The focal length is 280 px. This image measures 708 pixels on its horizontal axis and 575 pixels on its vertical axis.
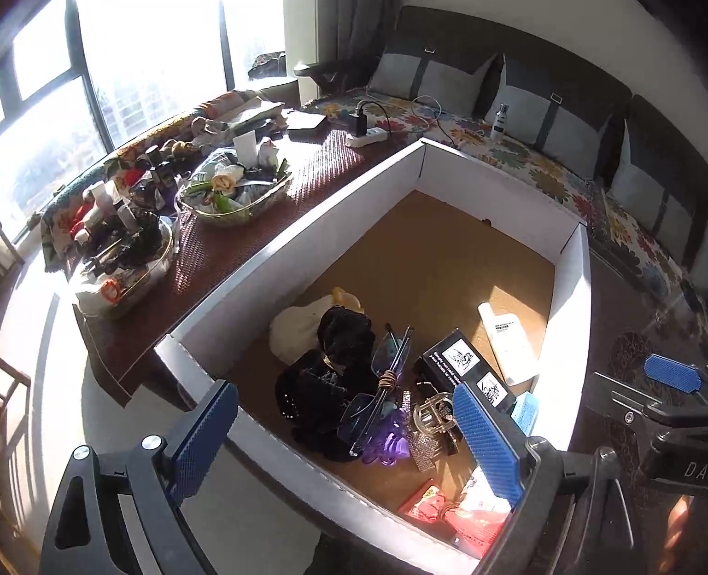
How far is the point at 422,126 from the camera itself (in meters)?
0.91

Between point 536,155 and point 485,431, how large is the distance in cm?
123.9

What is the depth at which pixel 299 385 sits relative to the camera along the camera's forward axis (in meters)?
0.21

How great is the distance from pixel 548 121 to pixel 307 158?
1.03 metres

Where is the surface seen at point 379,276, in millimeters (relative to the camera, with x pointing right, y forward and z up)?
(32, 360, 14)

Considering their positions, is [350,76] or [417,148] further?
[350,76]

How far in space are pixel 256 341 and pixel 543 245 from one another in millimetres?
460

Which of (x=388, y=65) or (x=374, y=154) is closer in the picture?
(x=374, y=154)

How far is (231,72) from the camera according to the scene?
220.0 cm

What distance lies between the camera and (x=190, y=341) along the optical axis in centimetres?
19.9

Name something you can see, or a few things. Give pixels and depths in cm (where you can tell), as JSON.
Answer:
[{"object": "glasses", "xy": [387, 378]}, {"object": "black pouch", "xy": [322, 390], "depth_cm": 20.5}, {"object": "white bottle", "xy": [506, 340], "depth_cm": 29.2}, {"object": "white box", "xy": [303, 244], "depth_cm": 28.1}]

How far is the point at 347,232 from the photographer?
1.163 feet

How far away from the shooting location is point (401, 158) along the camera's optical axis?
378 millimetres

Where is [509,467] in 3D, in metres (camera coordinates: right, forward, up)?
(0.045, 0.060, -0.050)

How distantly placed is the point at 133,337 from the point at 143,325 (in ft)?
0.09

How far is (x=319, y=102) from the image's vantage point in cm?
105.7

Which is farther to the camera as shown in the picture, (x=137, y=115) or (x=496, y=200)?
(x=137, y=115)

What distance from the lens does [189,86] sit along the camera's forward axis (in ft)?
6.62
